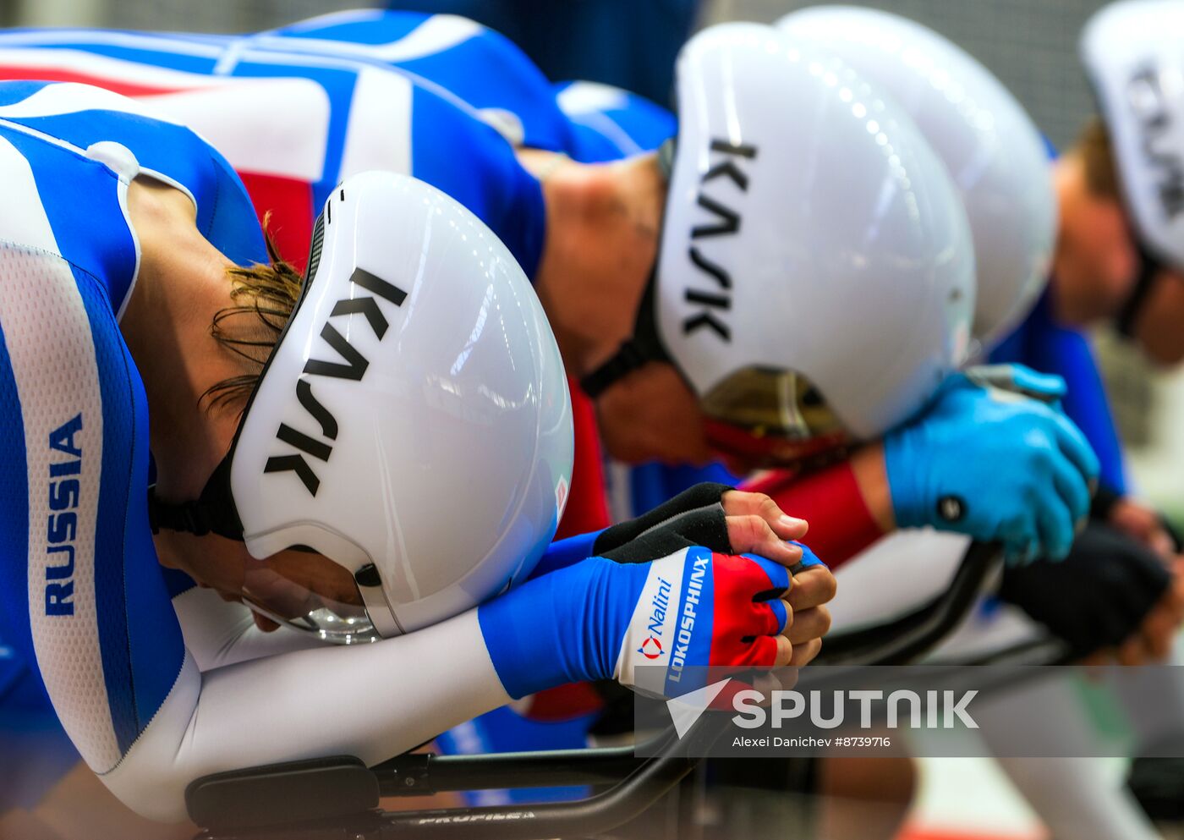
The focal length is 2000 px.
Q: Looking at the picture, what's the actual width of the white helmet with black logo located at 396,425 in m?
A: Roughly 0.194 meters.
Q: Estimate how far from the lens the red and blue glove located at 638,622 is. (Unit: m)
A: Roughly 1.172 meters.
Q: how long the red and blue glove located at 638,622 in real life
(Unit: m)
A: Roughly 0.180 meters.
